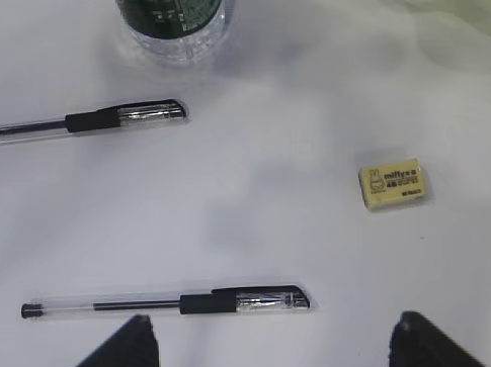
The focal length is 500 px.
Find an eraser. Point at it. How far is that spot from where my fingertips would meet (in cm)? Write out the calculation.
Where the fingertips would meet: pixel (271, 327), depth ≈ 12.1 cm
Eraser: pixel (393, 182), depth ≈ 27.2 cm
Ahead = object depth − fingertip depth = 27.2 − 12.1 = 15.1 cm
Right of the fingertips ≈ 6.5 cm
Down from the fingertips ≈ -4.8 cm
Total distance = √(ahead² + right² + down²) = √(15.1² + 6.5² + (-4.8)²) = 17.1 cm
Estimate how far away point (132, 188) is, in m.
0.287
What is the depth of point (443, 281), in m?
0.269
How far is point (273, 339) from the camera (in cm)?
26.3
